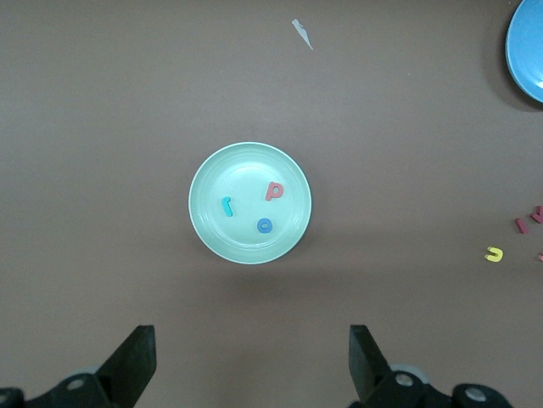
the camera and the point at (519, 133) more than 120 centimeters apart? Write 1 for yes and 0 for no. 0
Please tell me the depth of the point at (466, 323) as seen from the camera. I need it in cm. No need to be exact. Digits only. 58
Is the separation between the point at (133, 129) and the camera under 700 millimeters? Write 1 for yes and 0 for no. 1
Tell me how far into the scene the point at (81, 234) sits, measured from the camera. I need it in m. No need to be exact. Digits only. 0.56
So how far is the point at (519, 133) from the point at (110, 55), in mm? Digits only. 677
